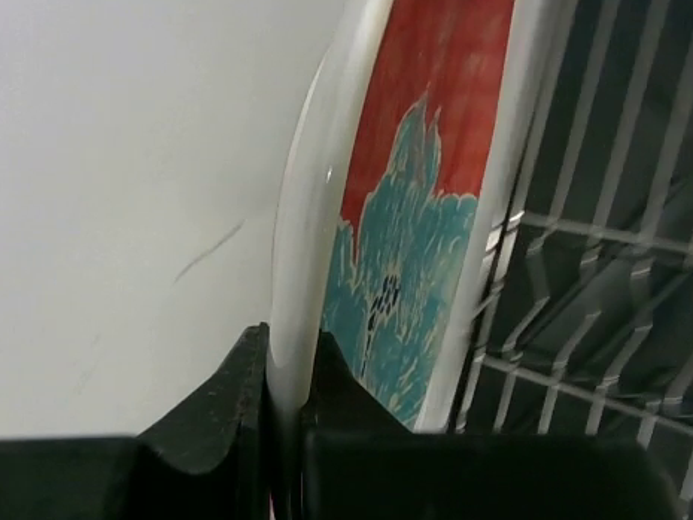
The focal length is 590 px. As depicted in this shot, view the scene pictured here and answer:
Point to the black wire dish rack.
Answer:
[677, 283]

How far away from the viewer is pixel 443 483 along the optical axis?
1.29 inches

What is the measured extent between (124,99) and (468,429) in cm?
35.5

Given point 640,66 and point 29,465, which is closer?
point 29,465

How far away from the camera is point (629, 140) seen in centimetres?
41.4

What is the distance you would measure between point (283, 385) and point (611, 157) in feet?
1.275

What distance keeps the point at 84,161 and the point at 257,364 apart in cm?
28.8

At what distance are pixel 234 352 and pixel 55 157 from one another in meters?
0.271

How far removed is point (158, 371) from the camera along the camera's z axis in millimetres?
433

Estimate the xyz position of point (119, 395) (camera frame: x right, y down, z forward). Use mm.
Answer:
(-161, 97, 407)

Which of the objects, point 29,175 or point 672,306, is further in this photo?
point 672,306

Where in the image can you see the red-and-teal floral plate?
(432,192)

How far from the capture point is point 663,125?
0.403m

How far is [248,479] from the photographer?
0.073 m

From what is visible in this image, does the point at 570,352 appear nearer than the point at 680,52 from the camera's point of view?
No

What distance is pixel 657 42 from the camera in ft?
1.310

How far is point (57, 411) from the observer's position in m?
0.371

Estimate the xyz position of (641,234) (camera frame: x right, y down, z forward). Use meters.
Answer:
(0.206, -0.018, 0.415)

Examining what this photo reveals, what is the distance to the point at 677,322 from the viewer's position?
1.317ft
